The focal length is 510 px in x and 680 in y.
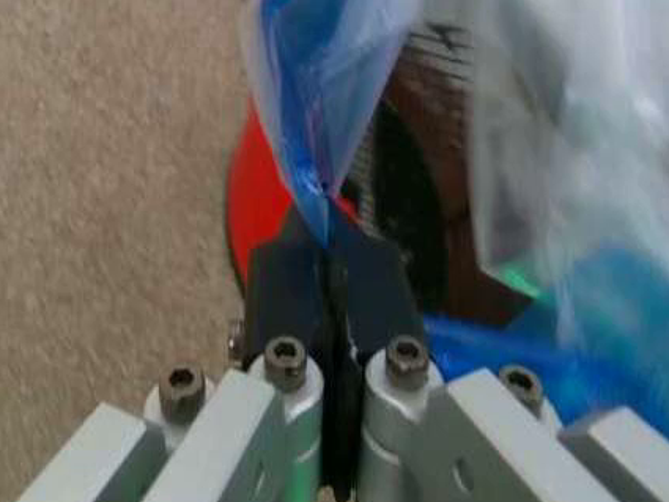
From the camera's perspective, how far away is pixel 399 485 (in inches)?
3.62

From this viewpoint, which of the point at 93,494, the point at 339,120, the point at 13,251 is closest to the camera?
the point at 93,494

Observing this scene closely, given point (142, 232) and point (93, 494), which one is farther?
point (142, 232)

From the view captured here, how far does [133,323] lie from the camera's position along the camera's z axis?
31.0 centimetres

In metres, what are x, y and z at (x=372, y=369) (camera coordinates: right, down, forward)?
(0.006, 0.015, 0.091)

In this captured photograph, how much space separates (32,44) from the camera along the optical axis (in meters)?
0.310

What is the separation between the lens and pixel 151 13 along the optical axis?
0.357 metres

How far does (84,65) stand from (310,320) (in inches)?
11.70

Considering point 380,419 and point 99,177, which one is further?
point 99,177

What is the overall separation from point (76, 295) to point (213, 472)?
0.271 meters

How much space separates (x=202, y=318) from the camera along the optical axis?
0.333 metres

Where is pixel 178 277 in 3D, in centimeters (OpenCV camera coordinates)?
(-10.3, 1.3, 33.0)

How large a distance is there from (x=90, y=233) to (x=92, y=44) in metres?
0.102

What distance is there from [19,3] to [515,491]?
0.365 meters

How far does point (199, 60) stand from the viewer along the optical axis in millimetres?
369

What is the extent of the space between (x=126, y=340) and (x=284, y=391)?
0.251 metres

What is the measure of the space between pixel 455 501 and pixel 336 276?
1.71 inches

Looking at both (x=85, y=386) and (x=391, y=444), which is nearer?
(x=391, y=444)

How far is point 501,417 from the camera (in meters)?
0.075

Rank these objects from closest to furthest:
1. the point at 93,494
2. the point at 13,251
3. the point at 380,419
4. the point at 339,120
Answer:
the point at 93,494
the point at 380,419
the point at 339,120
the point at 13,251

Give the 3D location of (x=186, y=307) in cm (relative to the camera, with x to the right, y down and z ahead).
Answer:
(-9.7, 2.8, 32.9)

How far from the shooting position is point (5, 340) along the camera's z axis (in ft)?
0.894

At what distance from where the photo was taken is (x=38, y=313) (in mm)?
284
